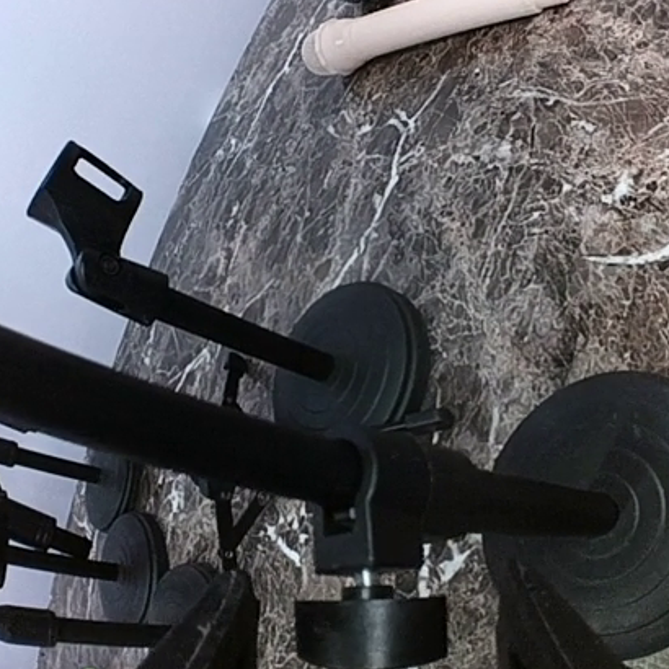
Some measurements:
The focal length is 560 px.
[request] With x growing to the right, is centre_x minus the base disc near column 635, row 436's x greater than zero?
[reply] no
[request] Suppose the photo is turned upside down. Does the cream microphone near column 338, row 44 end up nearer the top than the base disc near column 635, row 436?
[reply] no
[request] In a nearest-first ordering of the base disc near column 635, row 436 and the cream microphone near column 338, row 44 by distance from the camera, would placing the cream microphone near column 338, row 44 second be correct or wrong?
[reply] correct
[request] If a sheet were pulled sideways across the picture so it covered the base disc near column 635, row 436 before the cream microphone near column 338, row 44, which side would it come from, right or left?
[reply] right
